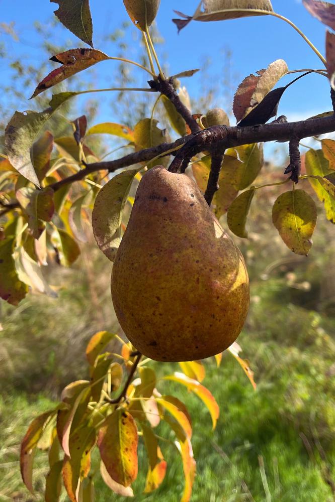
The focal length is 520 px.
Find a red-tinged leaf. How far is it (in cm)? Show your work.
Location: (111, 212)
Edge pixels: (102, 251), (123, 171)
Size in pixels = √((123 − 102)² + (251 − 171)²) = 83 px
Real size ≈ 4.5 cm
Depth = focal length × real size ÷ size in pixels = 520 × 4.5 ÷ 83 = 28.2 cm
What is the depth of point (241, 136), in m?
0.264
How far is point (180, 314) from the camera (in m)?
0.230
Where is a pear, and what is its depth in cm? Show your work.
Location: (177, 274)
Edge pixels: (161, 165), (191, 360)
Size in pixels = √((191 − 161)² + (360 − 165)²) = 197 px
Real size ≈ 9.1 cm
Depth = focal length × real size ÷ size in pixels = 520 × 9.1 ÷ 197 = 24.0 cm
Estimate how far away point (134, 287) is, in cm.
23.5
